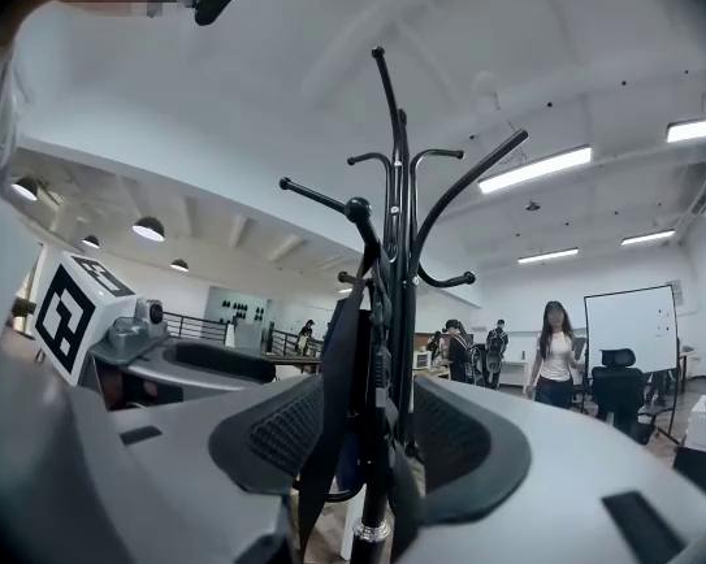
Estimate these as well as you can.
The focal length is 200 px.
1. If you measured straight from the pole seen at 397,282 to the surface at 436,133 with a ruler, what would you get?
2.67 m
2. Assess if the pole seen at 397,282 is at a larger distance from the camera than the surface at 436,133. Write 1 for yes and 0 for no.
0
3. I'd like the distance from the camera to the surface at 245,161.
1.52 m
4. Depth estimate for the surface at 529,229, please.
2.87 m
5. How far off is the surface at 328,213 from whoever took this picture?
1.98 m
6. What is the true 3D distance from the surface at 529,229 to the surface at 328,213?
3.73 m
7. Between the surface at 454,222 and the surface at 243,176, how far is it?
3.39 m
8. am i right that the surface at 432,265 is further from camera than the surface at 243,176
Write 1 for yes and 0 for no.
1
